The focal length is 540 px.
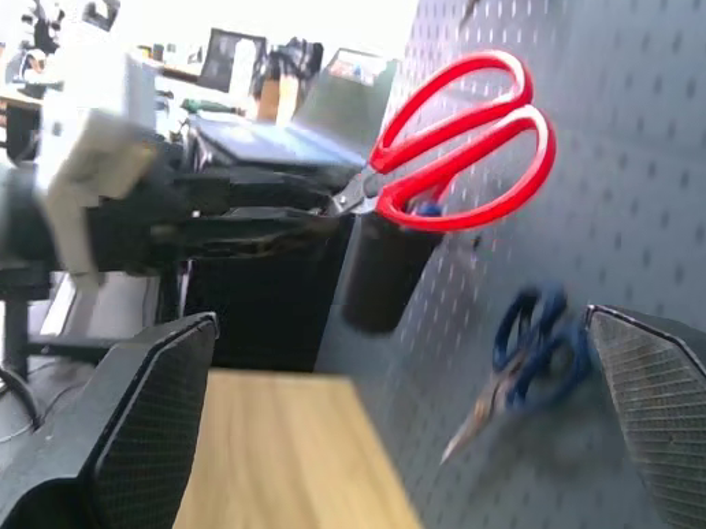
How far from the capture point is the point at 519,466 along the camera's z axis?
36.8 cm

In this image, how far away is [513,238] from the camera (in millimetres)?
411

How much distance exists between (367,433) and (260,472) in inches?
5.47

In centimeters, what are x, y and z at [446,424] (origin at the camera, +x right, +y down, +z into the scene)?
(8.3, 14.2, 47.0)

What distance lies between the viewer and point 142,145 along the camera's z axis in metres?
0.23

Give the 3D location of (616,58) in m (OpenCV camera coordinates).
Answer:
(0.169, -0.133, 0.348)

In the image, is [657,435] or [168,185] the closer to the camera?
[657,435]

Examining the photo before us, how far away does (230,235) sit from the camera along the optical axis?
282 millimetres

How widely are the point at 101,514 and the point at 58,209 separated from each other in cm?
20.9

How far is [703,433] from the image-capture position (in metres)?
0.07

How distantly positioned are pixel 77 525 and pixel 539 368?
0.34 m

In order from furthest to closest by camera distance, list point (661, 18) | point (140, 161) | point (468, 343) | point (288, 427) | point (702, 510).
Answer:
point (288, 427)
point (468, 343)
point (661, 18)
point (140, 161)
point (702, 510)

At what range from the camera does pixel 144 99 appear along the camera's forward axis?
0.742ft

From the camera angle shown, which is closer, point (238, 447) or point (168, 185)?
point (168, 185)

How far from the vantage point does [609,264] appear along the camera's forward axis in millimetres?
324

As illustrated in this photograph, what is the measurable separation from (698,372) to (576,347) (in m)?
0.28

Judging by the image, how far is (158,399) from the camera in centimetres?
7.6

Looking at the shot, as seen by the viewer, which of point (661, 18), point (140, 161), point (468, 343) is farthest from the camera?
point (468, 343)

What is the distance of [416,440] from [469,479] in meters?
0.10

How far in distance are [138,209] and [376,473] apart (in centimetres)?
41.8

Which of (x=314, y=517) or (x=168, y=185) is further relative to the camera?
(x=314, y=517)

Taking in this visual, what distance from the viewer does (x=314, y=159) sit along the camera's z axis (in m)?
0.93

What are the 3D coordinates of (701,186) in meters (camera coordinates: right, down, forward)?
(0.181, -0.040, 0.278)
